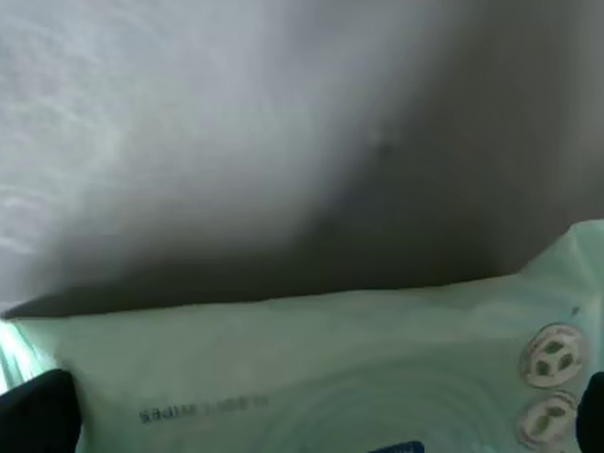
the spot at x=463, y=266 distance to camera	12.4 centimetres
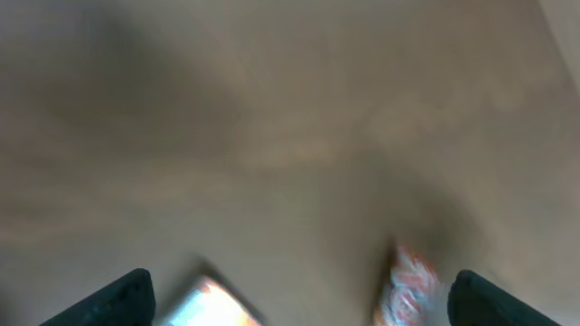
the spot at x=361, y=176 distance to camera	36.6 centimetres
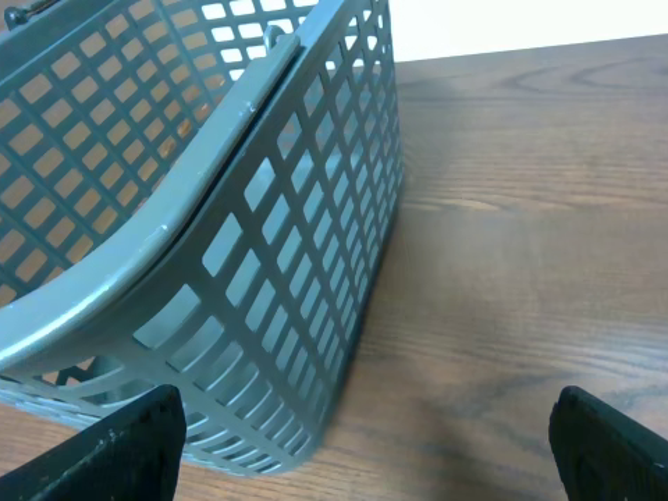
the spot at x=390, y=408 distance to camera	36.8 centimetres
